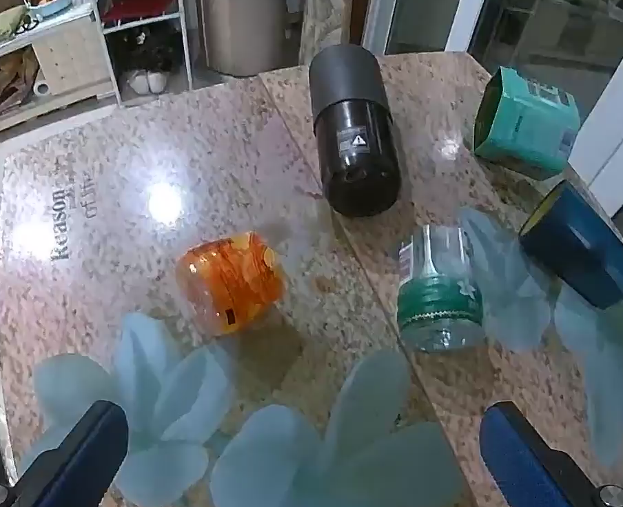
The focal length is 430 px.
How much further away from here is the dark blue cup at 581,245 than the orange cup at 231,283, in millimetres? Seen from the camera, the dark blue cup at 581,245 lies further off than the orange cup at 231,283 by about 51 mm.
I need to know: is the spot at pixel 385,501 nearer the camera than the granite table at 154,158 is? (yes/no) yes
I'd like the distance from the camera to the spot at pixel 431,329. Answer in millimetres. The spot at pixel 431,329 lies at roughly 287 mm from the camera.
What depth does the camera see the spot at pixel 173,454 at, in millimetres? The camera is separated from the spot at pixel 173,454 by 266 mm.
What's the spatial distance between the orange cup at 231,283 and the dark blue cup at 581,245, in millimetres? The direct distance between the orange cup at 231,283 and the dark blue cup at 581,245 works out to 300 mm.
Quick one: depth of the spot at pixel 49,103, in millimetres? The image puts the spot at pixel 49,103 at a depth of 1468 mm.
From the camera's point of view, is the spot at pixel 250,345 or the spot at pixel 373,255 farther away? Looking at the spot at pixel 373,255 and the spot at pixel 250,345, the one further back is the spot at pixel 373,255.
